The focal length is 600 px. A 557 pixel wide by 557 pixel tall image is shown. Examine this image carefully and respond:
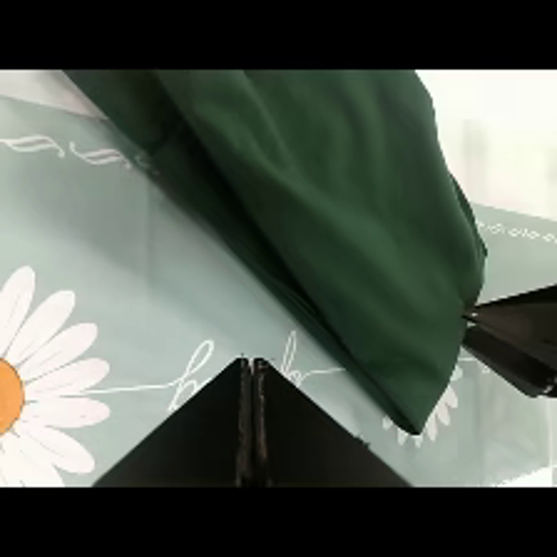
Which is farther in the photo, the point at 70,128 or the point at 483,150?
the point at 483,150

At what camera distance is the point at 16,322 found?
10.30 inches

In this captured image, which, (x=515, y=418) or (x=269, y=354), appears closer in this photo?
(x=269, y=354)

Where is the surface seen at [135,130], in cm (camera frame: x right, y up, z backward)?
(-6.3, 8.1, -30.5)

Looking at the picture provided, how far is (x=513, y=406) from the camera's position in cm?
54.2

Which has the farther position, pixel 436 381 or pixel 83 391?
pixel 436 381

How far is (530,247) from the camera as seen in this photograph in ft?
1.907

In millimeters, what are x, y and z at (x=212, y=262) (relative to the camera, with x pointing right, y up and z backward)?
(-26, 14, -333)

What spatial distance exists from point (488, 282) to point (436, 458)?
16.5 centimetres

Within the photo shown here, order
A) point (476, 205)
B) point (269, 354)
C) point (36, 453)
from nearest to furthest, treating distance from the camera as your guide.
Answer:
point (36, 453)
point (269, 354)
point (476, 205)

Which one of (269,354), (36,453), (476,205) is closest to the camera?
(36,453)

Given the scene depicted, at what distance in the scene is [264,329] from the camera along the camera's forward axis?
0.354 m

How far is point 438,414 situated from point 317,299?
172 mm

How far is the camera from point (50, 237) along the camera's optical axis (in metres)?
0.274

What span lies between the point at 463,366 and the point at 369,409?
12.4 centimetres

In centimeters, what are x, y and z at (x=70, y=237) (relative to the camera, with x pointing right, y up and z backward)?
(-8.9, 2.4, -28.0)

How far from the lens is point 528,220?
1.908 ft

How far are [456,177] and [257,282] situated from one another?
240mm

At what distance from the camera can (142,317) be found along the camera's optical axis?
0.302 meters

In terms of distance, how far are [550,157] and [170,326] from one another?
19.39 inches

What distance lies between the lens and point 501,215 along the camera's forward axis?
0.547m

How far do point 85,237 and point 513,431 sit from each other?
431 millimetres

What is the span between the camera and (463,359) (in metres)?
0.492
